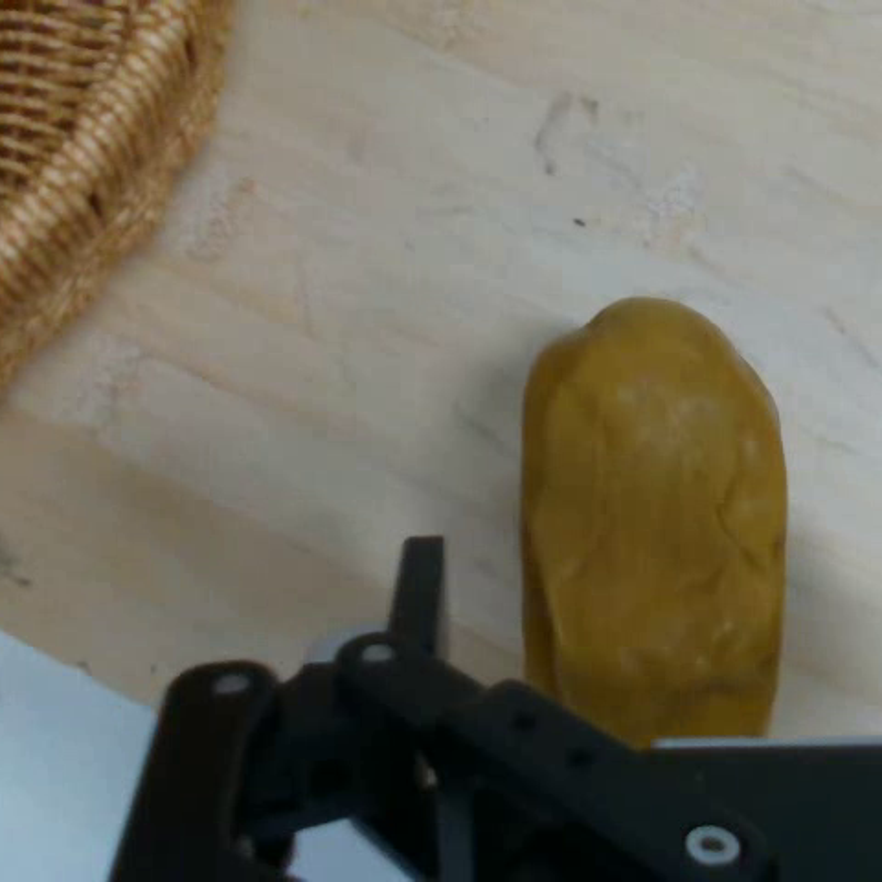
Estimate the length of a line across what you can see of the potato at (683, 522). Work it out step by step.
Real size ≈ 4.5 cm
Endpoints: (520, 522), (787, 522)
Size in the image = 787 - 520 = 267 px
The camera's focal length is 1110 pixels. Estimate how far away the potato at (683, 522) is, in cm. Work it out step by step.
Distance from the camera = focal length × real size / size in the image = 1110 × 4.5 / 267 = 18.7 cm
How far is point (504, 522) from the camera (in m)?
0.240
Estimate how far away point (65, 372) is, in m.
0.250
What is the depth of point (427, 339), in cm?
25.0
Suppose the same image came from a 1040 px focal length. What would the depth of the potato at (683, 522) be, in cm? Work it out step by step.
Distance from the camera = focal length × real size / size in the image = 1040 × 4.5 / 267 = 17.5 cm
